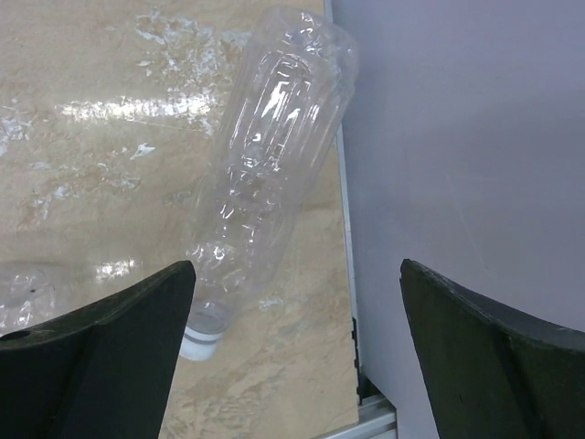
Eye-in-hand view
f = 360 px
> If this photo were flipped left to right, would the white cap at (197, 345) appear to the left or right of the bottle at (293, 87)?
Right
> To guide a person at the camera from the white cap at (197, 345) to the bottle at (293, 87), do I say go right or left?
Right
